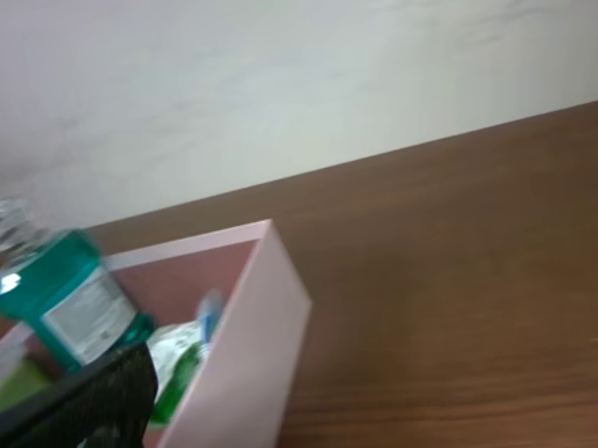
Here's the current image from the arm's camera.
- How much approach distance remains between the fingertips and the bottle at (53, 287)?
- About 19.6 centimeters.
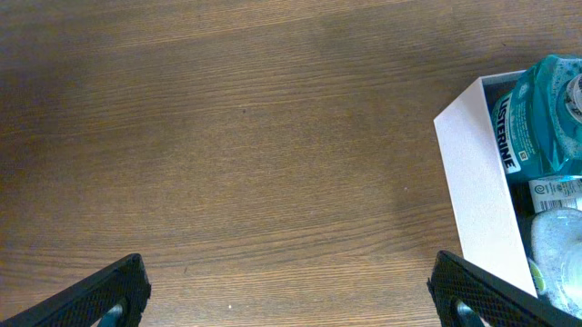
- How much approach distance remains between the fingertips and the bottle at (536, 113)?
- About 10.5 centimeters.
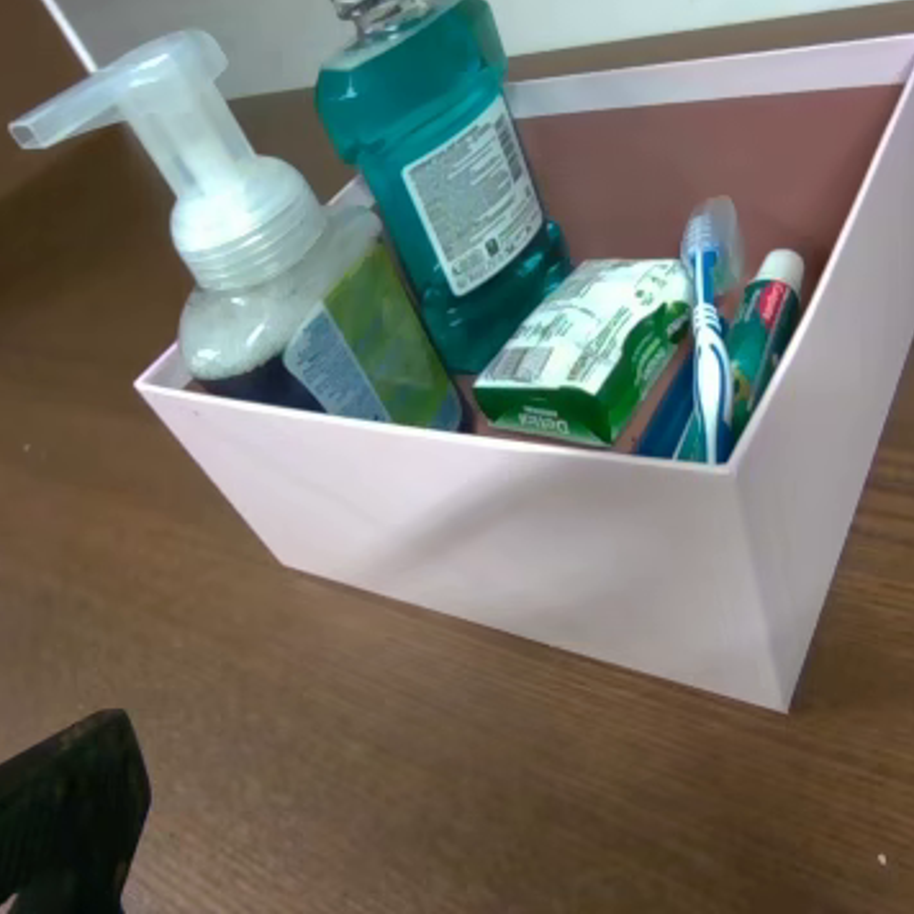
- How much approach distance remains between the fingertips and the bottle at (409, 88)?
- About 24.1 centimeters.
